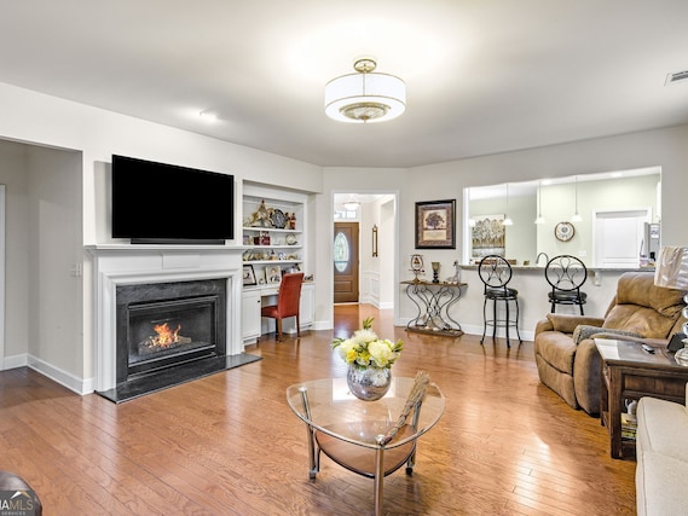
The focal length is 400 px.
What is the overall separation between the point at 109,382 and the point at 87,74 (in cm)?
262

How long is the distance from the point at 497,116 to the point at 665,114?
168 centimetres

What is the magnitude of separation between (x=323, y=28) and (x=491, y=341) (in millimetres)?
4556

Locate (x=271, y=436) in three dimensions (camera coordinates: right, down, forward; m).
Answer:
(-0.50, 1.22, 2.70)

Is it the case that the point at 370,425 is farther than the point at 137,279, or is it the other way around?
the point at 137,279

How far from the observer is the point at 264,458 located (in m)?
2.42

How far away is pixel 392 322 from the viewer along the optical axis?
23.6 ft

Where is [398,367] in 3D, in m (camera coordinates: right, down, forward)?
(0.59, 1.19, 4.26)

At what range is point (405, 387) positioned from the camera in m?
2.55

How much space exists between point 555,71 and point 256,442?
341cm

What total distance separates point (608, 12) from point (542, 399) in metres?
2.83

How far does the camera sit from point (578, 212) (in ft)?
24.3

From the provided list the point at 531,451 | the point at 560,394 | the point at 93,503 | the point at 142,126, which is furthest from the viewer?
the point at 142,126

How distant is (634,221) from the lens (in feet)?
23.5

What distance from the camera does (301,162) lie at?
599cm

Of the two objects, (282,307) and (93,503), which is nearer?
(93,503)

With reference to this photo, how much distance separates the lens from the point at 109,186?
373cm

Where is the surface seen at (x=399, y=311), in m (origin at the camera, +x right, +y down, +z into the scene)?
(0.93, 0.89, 6.64)

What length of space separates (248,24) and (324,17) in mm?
462

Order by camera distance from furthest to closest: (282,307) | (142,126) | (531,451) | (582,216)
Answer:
(582,216) → (282,307) → (142,126) → (531,451)

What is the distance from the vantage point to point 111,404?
3.30 meters

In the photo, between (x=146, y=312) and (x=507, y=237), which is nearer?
(x=146, y=312)

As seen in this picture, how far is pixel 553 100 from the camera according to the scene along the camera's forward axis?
3.57 meters
